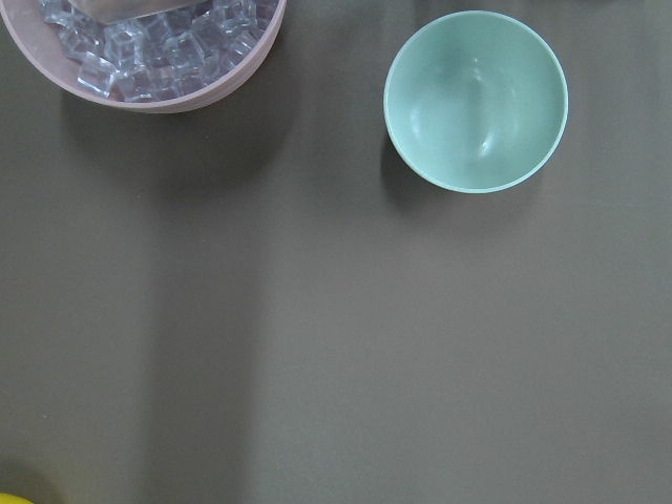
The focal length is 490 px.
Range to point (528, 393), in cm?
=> Its depth is about 41 cm.
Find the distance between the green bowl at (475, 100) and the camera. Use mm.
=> The camera is 407 mm from the green bowl at (475, 100).
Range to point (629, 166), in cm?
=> Roughly 42 cm from the viewpoint.
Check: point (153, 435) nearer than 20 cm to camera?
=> No
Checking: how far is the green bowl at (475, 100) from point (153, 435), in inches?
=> About 15 in.
